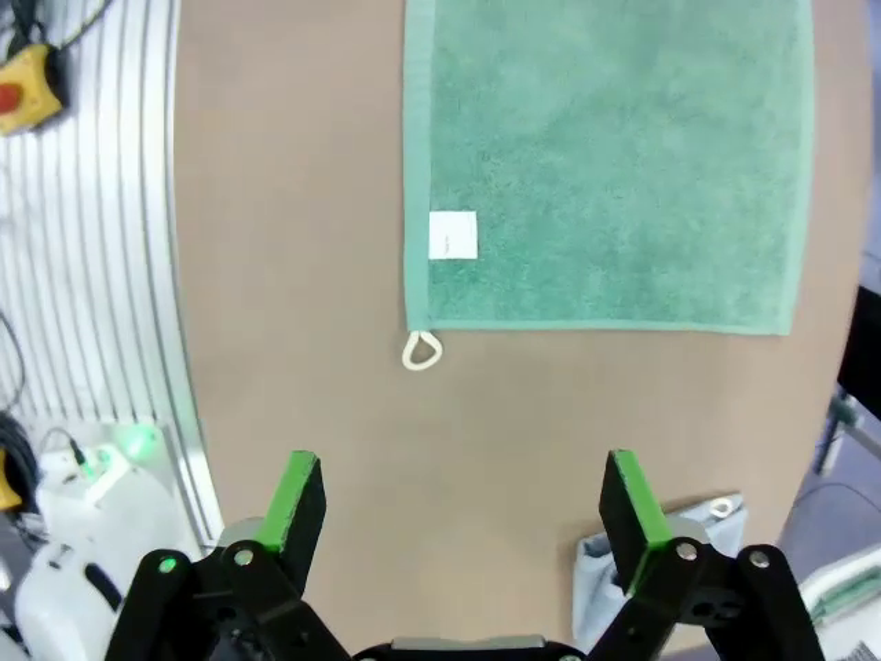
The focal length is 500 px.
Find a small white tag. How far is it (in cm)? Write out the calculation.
Location: (450, 227)
Endpoints: (453, 211), (453, 258)
Span in the image = 258 - 211 = 47 px
Physical span ≈ 3.2 cm
Depth = focal length · physical span / span in the image = 500 · 3.2 / 47 = 34.0 cm
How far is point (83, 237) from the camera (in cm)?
44.1
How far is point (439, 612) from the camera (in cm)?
45.1
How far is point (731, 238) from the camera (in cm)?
34.2
